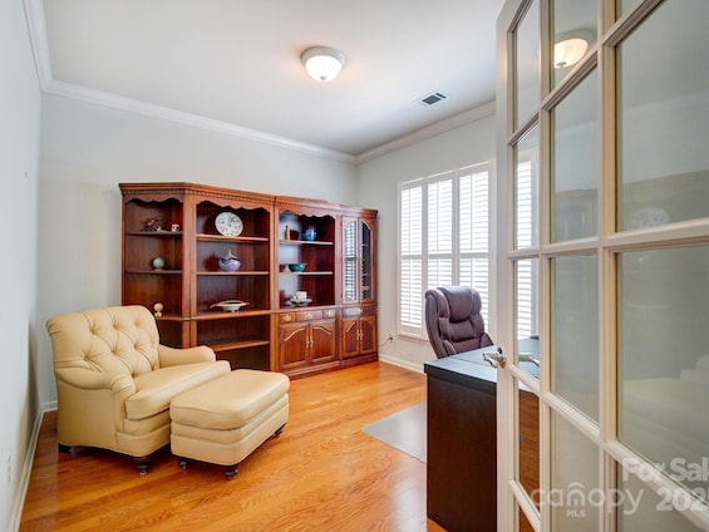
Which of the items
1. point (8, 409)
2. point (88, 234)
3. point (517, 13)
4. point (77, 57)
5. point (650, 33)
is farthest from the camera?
point (88, 234)

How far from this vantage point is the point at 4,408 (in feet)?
4.93

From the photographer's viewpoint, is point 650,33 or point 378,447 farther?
point 378,447

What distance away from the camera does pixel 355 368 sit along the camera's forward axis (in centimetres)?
434

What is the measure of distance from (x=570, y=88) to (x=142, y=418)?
2.62 meters

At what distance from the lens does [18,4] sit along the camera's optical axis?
5.89 feet

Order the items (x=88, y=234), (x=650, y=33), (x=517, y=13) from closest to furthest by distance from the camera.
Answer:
(x=650, y=33) → (x=517, y=13) → (x=88, y=234)

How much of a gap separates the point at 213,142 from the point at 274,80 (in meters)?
1.27

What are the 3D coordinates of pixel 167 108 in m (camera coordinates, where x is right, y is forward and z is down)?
(-1.87, 3.45, -1.57)

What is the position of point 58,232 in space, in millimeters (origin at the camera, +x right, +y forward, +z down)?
(-2585, 3005, -291)

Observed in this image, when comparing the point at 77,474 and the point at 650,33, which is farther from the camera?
the point at 77,474

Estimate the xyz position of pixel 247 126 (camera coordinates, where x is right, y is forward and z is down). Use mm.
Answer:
(-1205, 3914, -1579)

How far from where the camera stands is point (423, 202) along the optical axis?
4148mm

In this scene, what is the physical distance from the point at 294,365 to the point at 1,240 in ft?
9.26

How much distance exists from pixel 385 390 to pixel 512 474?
98.1 inches

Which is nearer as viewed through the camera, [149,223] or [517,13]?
[517,13]

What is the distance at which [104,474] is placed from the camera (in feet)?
6.93

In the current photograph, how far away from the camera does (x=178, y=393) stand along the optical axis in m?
2.33

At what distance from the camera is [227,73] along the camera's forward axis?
111 inches

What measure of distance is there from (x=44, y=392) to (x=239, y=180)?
2.70 metres

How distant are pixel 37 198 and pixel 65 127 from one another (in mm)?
729

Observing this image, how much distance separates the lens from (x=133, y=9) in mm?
2115

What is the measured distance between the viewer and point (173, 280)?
11.5ft
